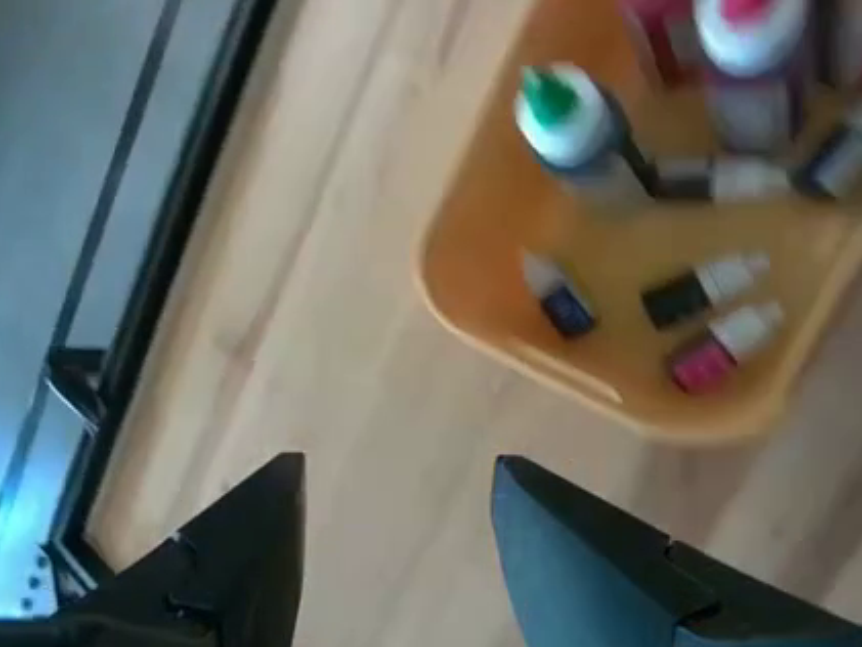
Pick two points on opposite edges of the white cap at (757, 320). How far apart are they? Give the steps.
Physical size ≈ 2.6 cm
Edge pixels: (722, 344), (779, 307)
Size in pixels = √((779 − 722)² + (344 − 307)²) = 68 px
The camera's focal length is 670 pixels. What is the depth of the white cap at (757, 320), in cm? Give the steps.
Distance = focal length × physical size / size in pixels = 670 × 2.6 / 68 = 25.6 cm
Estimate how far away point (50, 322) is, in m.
1.969
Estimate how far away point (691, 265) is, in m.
0.288
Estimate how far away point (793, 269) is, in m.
0.268
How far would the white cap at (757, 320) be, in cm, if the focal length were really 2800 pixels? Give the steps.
Distance = focal length × physical size / size in pixels = 2800 × 2.6 / 68 = 107.1 cm
